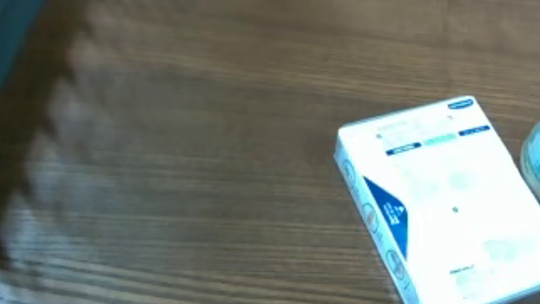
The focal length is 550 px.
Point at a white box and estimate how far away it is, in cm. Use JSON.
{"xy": [472, 249], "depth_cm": 24.9}
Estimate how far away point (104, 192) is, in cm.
27.1
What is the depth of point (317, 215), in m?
0.277
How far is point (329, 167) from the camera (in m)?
0.292
